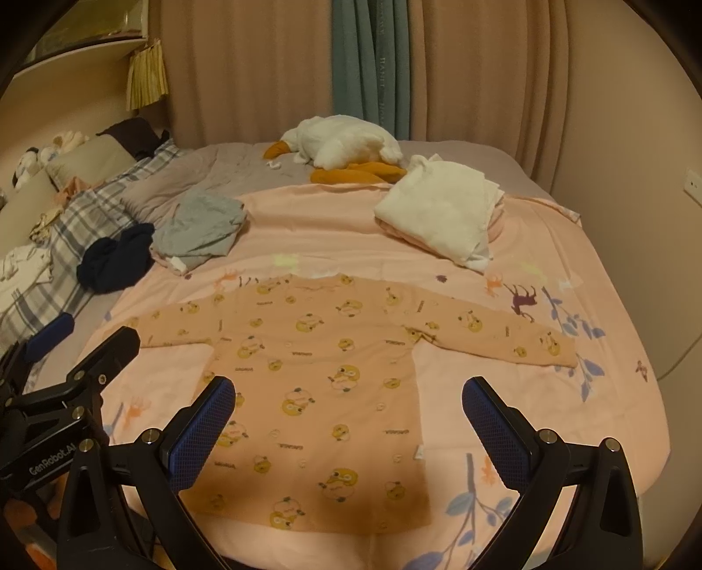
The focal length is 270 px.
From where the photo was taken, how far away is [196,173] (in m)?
0.94

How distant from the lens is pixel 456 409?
1.145 feet

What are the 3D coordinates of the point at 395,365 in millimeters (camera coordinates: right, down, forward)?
(71, 98, 402)

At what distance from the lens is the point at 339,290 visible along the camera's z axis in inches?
20.80

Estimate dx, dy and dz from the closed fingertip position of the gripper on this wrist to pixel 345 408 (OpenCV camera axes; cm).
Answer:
(-0.6, 11.3, 22.7)

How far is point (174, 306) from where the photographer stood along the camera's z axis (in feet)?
1.70

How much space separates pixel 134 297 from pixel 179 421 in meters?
0.68

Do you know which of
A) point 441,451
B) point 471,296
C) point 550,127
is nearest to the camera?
point 441,451

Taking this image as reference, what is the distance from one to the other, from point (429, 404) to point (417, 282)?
0.26m

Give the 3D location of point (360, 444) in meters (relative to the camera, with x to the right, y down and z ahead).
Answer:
(0.015, 0.187, 0.317)

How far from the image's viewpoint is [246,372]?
40.1cm

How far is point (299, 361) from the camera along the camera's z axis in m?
0.42

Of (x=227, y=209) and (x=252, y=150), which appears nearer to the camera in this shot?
(x=227, y=209)

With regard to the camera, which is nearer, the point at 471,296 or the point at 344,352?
the point at 344,352

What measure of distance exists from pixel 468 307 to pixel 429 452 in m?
0.29

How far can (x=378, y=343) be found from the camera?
1.410 feet

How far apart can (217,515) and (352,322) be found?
14.80 inches

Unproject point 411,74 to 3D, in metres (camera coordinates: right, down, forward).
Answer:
(0.299, -1.075, 0.922)

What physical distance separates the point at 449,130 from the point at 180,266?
4.487ft

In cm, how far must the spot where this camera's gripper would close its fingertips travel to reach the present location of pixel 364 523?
25.3

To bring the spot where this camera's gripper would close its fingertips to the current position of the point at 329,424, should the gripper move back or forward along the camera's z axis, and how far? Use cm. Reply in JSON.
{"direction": "forward", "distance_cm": 21.1}

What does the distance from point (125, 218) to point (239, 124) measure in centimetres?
82.3

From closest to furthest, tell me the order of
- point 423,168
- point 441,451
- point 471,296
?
point 441,451
point 471,296
point 423,168

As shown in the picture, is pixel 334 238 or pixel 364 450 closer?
pixel 364 450

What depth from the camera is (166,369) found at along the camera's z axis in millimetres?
406

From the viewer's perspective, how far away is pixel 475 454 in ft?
0.97

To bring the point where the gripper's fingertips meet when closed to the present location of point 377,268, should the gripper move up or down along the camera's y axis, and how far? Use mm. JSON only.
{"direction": "up", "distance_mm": 107}
